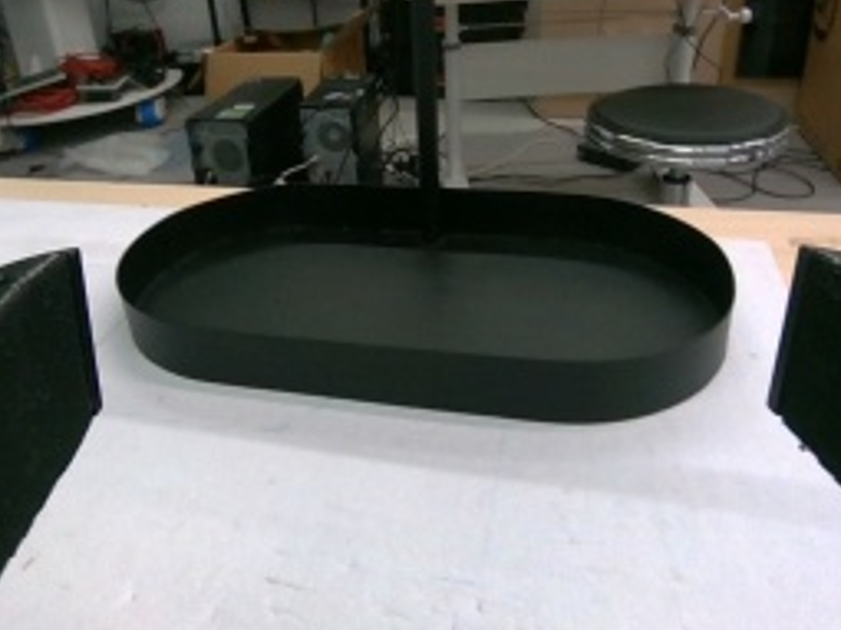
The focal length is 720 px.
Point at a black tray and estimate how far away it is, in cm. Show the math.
Location: (542, 315)
Edge pixels: (120, 274), (725, 320)
Apparent size = √((725 − 120)² + (320 − 274)²) = 607 px
Physical size ≈ 29.9 cm
Distance from the camera = focal length × physical size / apparent size = 720 × 29.9 / 607 = 35.5 cm
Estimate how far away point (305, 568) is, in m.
0.232
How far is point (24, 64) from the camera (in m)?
3.085
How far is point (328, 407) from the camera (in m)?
0.302
